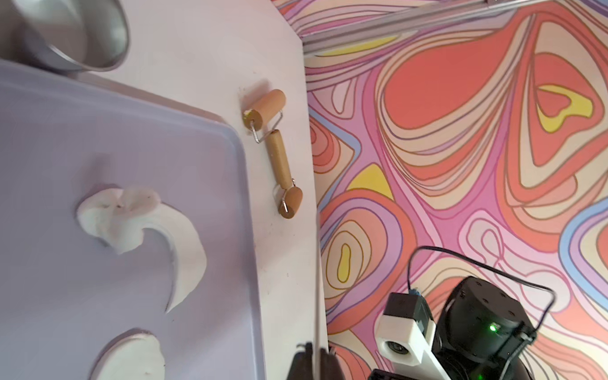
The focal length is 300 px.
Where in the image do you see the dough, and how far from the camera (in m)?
[141,224], 0.208 m

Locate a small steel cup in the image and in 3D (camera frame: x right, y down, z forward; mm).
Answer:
[58, 7], at (-154, -107, 196)

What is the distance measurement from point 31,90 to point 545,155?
2.575ft

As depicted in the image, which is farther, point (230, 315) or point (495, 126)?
point (495, 126)

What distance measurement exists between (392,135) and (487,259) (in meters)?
0.333

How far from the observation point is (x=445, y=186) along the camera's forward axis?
66.8 cm

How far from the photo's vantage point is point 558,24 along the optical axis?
1.975ft

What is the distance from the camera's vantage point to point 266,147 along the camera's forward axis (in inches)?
18.67

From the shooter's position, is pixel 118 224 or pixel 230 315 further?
pixel 230 315

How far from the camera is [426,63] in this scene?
681 mm

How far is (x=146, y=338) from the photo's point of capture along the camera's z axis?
0.231m

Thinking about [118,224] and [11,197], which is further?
[118,224]

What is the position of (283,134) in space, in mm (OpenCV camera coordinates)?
(-35, -94, 547)

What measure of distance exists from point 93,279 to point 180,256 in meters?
0.078

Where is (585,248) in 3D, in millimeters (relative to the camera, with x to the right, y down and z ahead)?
(569, 111, 587)

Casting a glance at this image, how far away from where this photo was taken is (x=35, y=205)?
0.571 feet

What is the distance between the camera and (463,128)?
2.153 ft

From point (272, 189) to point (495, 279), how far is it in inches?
20.69

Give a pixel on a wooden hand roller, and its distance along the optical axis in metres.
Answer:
(276, 146), 0.468 metres

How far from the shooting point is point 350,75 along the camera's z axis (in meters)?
0.736
